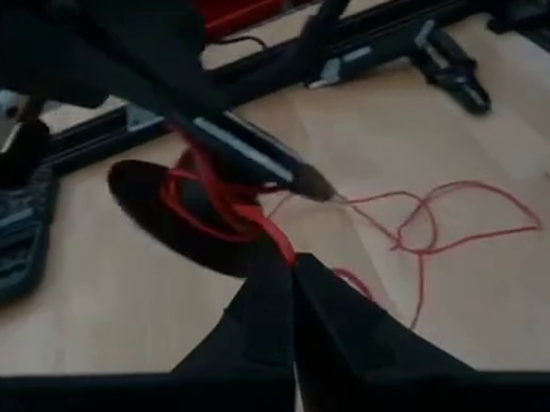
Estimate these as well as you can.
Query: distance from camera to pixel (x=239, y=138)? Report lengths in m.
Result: Around 0.16 m
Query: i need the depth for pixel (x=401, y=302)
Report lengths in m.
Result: Around 0.35 m
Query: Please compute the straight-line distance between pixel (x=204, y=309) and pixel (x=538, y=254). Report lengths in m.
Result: Around 0.25 m
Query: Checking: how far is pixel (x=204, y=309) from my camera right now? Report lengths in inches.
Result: Around 15 in
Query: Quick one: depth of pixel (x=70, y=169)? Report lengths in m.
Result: Around 0.58 m
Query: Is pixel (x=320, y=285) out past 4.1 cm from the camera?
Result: Yes
